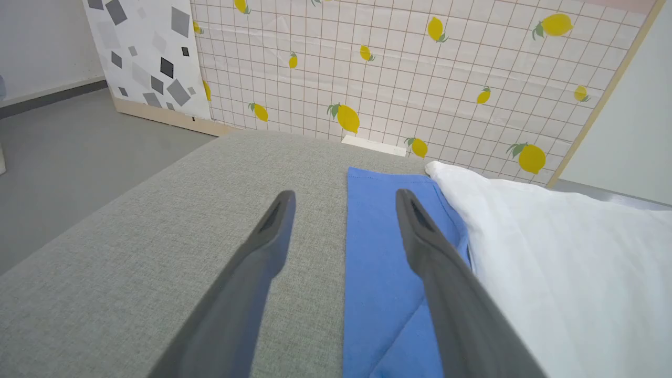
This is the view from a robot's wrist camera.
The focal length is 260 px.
Out of pixel (544,228) and pixel (553,303), the one further from the camera is pixel (544,228).
The image puts pixel (361,226) at a depth of 9.5 inches.
In terms of distance to the camera, between pixel (124,234) and pixel (189,141) the larger belongs to pixel (189,141).
From the lens, pixel (128,348) is about 5.7 inches away.
Between pixel (553,303) and pixel (124,234), the distance is 13.9 inches.
Along the camera's viewing axis, pixel (415,187) is 11.9 inches out.
